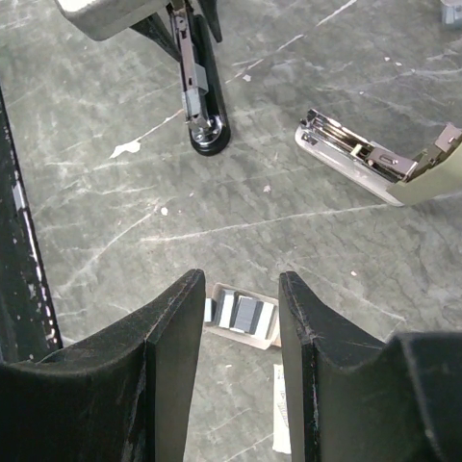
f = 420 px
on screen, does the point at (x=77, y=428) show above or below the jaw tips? In the 2D image, the point at (x=77, y=428) is below the jaw tips.
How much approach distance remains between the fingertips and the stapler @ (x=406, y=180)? Approximately 110 mm.
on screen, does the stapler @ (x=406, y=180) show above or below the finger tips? The stapler @ (x=406, y=180) appears above the finger tips in the photo.
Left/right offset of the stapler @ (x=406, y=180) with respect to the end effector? Roughly 99 mm right for the stapler @ (x=406, y=180).
